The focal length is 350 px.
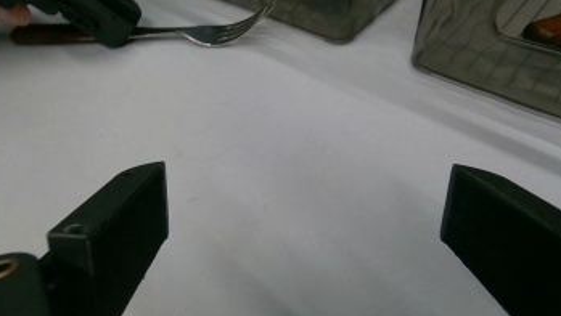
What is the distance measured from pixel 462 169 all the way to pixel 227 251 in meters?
0.088

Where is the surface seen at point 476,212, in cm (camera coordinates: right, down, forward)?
(4.6, 1.3, 8.4)

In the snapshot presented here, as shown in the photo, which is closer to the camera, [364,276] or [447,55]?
[364,276]

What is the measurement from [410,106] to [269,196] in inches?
3.32

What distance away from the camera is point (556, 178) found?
0.460ft

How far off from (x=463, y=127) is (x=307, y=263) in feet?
0.319

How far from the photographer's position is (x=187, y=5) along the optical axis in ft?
0.865

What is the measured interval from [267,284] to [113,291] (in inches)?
2.72

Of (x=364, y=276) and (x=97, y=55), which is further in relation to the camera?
(x=97, y=55)

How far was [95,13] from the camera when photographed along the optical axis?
0.716 feet

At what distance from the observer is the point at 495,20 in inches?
5.97

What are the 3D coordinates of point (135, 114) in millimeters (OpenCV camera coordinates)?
(-81, -24, 192)

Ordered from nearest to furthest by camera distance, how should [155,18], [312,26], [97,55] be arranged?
1. [312,26]
2. [97,55]
3. [155,18]

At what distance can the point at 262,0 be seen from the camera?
23.0 cm

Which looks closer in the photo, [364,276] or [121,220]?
[121,220]

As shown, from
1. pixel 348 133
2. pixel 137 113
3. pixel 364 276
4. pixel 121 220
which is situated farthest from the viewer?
pixel 137 113

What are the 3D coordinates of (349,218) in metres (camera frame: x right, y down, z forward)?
(0.027, 0.024, 0.140)

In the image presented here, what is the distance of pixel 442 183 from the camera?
0.146 meters

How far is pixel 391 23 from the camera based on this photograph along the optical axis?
221 mm

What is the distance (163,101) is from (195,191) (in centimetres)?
6.8

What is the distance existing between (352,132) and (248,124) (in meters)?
0.052

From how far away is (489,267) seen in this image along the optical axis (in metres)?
0.080

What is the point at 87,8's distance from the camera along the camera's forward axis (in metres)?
0.215
